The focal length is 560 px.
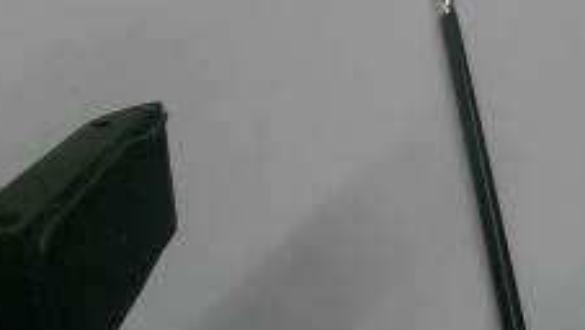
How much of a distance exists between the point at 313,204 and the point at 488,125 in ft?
0.201

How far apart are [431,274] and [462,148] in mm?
41

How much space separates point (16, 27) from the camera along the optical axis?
18.4 cm

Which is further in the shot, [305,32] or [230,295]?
[305,32]

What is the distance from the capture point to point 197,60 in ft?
0.588

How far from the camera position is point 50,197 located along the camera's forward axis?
0.236 feet

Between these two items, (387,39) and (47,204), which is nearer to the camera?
(47,204)

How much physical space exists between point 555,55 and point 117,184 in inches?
6.17

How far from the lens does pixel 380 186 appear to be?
0.529 feet

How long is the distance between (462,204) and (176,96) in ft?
0.299

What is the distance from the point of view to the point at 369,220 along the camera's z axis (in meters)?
0.157

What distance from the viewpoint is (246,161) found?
0.165m

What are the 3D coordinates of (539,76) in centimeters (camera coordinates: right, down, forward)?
(8.3, -3.0, 17.8)

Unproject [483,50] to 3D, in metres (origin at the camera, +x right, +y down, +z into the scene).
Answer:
(0.065, -0.039, 0.182)

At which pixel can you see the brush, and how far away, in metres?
[475, 161], 0.162 metres

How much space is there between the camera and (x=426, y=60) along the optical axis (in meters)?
0.180

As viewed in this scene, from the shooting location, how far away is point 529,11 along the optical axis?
7.46 inches

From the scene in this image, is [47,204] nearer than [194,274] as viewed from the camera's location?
Yes
